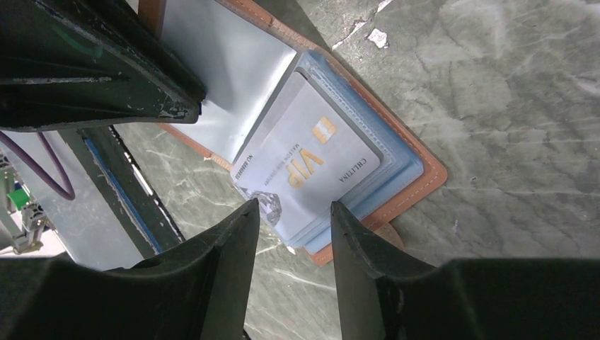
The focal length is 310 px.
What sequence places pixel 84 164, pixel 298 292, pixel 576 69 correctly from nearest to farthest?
pixel 576 69 → pixel 298 292 → pixel 84 164

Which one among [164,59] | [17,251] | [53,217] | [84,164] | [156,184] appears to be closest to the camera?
[164,59]

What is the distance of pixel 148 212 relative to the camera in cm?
32.0

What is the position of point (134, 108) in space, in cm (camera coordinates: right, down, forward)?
(-8.0, -2.8, 14.3)

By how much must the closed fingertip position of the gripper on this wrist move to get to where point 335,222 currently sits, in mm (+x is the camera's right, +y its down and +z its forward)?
(17, 2, -31)

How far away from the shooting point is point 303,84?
0.441 feet

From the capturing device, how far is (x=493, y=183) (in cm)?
11.9

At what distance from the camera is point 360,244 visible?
0.290ft

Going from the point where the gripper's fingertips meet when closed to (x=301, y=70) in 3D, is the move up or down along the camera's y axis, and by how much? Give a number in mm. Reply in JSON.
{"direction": "up", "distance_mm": 61}

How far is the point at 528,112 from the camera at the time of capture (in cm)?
10.3

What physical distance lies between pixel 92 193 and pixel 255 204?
0.363 m

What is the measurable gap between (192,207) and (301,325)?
0.431 feet

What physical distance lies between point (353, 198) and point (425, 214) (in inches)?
1.32

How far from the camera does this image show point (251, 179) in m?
0.176

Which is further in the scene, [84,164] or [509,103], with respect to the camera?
[84,164]

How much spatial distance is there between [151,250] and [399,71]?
33.8 centimetres

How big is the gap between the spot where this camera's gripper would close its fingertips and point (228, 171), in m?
0.082

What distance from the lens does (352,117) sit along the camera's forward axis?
129 mm

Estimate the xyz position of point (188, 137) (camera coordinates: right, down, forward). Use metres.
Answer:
(-0.076, -0.020, 0.198)

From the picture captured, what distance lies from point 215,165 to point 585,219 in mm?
198

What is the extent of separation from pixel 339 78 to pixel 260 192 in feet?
0.260

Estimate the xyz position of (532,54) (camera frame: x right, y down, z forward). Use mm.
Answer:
(72, -36, 96)

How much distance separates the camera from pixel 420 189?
0.437ft

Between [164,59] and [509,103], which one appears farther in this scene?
[164,59]

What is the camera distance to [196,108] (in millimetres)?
152

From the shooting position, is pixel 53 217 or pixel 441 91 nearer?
pixel 441 91

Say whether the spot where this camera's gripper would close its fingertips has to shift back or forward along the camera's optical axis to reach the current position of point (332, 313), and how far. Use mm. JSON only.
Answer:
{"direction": "forward", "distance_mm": 62}
